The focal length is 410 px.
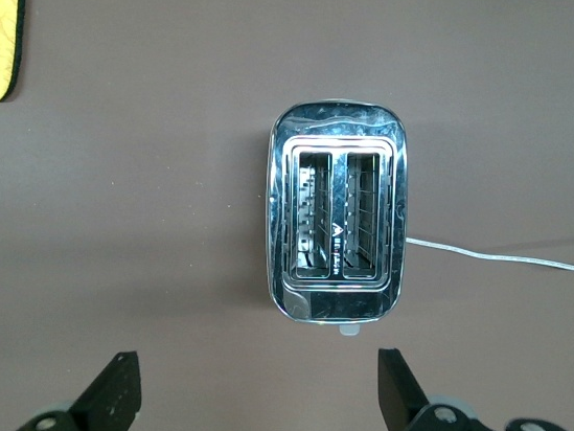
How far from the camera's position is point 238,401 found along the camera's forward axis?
0.65 metres

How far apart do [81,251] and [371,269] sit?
444 mm

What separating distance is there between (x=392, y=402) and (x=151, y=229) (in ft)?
1.80

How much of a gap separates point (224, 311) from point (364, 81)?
415 mm

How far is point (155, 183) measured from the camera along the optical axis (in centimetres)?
61.8

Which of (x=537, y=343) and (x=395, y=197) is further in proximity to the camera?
(x=537, y=343)

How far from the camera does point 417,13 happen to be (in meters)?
0.60

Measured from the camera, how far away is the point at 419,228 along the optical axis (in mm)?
628

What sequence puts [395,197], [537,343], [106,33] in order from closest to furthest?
[395,197]
[106,33]
[537,343]

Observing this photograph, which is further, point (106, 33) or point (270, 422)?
point (270, 422)

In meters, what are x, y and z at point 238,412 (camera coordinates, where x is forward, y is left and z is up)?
(0.653, 0.078, -0.318)

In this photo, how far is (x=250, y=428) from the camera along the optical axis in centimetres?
65.6

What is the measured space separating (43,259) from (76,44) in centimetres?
33.3

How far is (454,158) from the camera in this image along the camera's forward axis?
619mm

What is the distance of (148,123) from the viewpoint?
610mm

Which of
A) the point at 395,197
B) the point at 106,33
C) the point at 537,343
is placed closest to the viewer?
the point at 395,197

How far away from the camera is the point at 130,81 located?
0.60 meters

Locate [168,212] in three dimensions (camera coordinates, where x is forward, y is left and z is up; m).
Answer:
(0.622, 0.182, 0.004)

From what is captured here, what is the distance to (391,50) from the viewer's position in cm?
60.4

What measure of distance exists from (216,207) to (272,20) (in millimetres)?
293

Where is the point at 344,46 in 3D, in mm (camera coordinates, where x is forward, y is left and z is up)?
(602, -86, 254)

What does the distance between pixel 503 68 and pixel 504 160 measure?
0.457 feet

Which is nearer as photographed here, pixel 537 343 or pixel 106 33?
pixel 106 33
